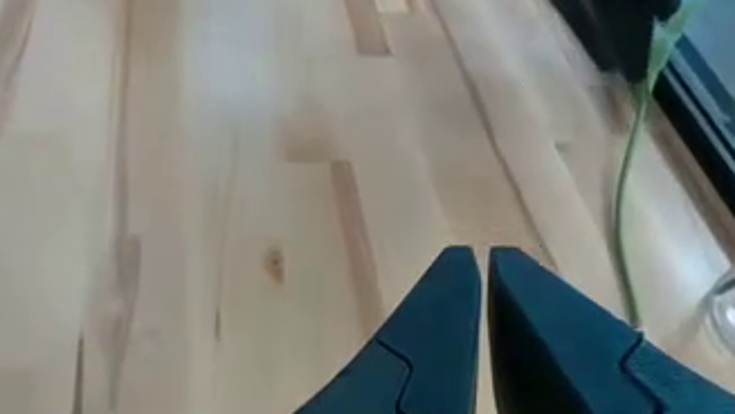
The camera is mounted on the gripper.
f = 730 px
<question>Is point (639, 88) set back farther from the camera than point (610, 304)?</question>
<answer>Yes</answer>
<question>I need to know if point (100, 79) is closer than 170 millimetres to the camera.</question>
<answer>No</answer>
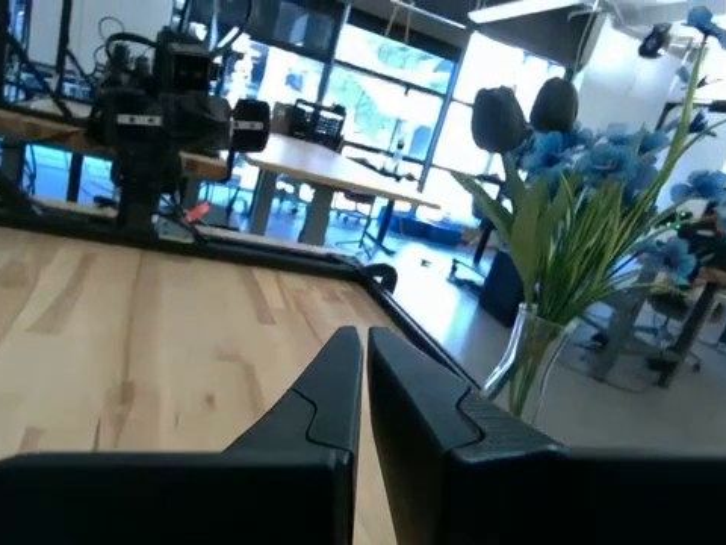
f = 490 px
<question>Is point (108, 374) set back farther from the camera than point (643, 300)?</question>
<answer>No</answer>
<question>I need to know if point (427, 321) is closer than 4000 millimetres to the camera.</question>
<answer>Yes</answer>
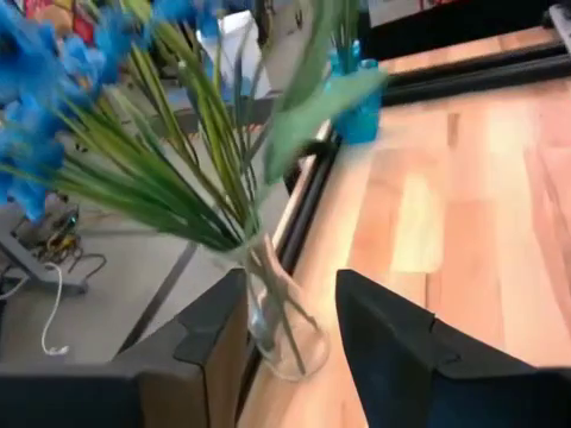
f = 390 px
<question>Is point (156, 288) set back farther from the camera than point (68, 259)?</question>
<answer>No</answer>
<question>I need to know if point (200, 318) is closer than 100 millimetres to the camera.</question>
<answer>Yes</answer>
